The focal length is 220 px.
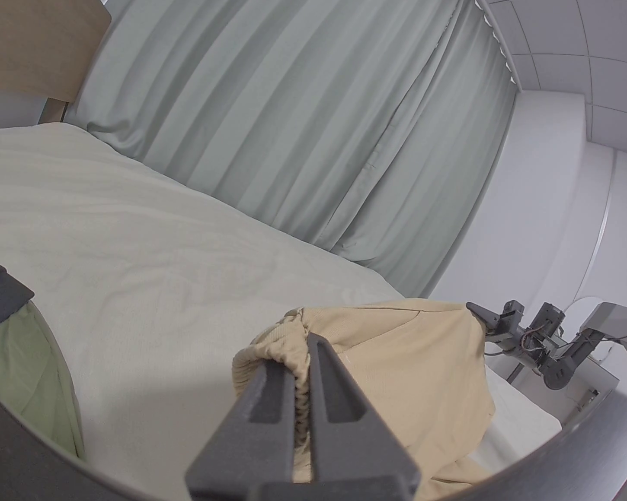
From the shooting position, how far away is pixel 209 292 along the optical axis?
34.0 cm

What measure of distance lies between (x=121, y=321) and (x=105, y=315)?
0.062 feet

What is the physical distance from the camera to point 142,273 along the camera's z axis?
10.64 inches

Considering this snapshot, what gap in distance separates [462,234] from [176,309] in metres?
2.33

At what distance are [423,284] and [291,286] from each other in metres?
1.81

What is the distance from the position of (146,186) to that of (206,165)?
1.222ft

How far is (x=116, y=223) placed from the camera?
0.31 meters

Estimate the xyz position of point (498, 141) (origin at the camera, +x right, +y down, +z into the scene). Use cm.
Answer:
(186.2, -101.0, 169.3)

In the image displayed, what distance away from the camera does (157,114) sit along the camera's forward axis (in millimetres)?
683

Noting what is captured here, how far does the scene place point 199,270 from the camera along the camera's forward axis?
14.76 inches

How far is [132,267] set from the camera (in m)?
0.26

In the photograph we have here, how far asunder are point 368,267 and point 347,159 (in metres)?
0.78

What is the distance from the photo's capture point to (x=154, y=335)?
0.676 feet

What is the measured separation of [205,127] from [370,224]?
3.563ft

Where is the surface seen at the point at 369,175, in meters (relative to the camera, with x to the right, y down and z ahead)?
(0.325, -0.422, 1.220)

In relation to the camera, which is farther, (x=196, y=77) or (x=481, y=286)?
(x=481, y=286)

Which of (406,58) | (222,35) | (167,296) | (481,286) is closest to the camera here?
(167,296)

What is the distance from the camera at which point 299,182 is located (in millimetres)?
1096

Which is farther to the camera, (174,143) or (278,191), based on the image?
(278,191)

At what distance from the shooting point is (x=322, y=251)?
1249 millimetres

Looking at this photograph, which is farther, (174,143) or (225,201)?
(225,201)

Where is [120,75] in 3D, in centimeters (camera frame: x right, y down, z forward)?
(-73.0, -64.3, 50.2)

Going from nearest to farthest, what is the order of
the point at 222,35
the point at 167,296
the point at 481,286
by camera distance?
the point at 167,296 < the point at 222,35 < the point at 481,286
